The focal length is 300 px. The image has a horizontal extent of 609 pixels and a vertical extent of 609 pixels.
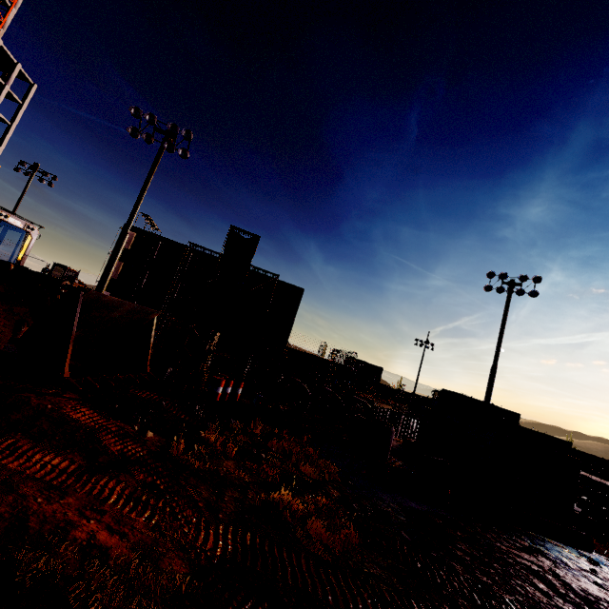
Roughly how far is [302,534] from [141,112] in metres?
16.8

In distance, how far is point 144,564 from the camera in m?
3.53

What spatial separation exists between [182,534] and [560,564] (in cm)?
893

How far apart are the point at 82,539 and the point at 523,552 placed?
31.1 ft

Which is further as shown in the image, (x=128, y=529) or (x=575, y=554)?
(x=575, y=554)

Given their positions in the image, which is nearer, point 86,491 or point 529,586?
point 86,491

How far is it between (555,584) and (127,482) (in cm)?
859

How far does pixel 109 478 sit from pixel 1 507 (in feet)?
5.10

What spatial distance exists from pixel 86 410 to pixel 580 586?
1130 centimetres

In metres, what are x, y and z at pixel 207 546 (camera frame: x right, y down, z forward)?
(-1.34, 3.35, 4.21)

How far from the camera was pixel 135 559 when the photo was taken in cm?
353

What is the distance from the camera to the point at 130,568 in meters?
3.40

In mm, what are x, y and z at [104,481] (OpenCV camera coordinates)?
(-3248, 2862, 4938)

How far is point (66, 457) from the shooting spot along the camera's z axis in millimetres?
5203

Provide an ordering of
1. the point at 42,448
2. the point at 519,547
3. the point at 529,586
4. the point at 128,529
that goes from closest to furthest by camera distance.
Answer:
the point at 128,529
the point at 42,448
the point at 529,586
the point at 519,547

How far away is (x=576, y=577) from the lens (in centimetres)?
693

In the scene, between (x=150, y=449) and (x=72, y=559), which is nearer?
(x=72, y=559)

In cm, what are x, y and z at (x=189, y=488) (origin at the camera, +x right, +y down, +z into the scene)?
(-209, 335, 554)

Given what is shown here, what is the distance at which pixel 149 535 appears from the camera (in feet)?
13.4

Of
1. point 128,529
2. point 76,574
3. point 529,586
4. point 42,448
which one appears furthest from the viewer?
point 529,586

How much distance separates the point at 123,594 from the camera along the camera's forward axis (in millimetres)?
3053

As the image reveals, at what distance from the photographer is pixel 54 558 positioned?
10.5 ft

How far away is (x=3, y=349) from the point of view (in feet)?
33.8
